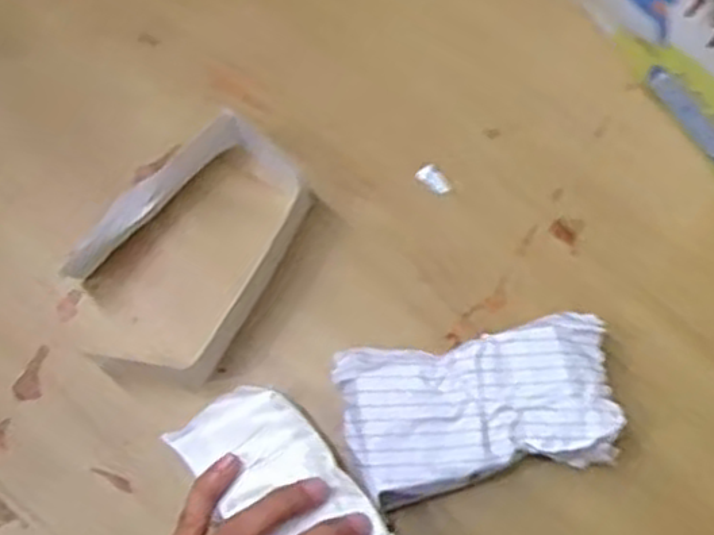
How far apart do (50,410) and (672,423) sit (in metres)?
0.298

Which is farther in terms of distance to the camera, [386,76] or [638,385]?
[386,76]

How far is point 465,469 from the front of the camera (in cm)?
40.4

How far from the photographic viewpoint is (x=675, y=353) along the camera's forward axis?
0.457 meters

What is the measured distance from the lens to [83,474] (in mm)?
461

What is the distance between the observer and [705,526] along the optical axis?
0.430m

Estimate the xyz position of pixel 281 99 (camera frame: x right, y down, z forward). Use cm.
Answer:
(-3.9, -8.9, 50.2)

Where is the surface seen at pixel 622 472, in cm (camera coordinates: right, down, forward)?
(12.7, 9.8, 44.1)

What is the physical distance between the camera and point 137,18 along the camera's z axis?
518 millimetres

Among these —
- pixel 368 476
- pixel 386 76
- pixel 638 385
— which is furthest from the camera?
pixel 386 76

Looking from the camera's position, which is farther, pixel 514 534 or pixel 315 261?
pixel 315 261

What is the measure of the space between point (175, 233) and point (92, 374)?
0.268 feet

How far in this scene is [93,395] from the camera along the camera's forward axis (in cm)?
45.8

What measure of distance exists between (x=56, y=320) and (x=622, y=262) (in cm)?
28.2

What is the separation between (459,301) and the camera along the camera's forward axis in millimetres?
468

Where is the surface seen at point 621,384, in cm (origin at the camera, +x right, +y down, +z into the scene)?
(13.0, 5.8, 45.4)

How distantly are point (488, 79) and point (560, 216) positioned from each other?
0.086m

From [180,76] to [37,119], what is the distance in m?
0.077

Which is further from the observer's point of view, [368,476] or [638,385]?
[638,385]

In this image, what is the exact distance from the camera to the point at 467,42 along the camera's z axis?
51.2 centimetres

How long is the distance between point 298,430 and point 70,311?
137mm

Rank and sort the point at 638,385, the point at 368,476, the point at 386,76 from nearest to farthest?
the point at 368,476
the point at 638,385
the point at 386,76

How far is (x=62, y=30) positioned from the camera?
0.517 m
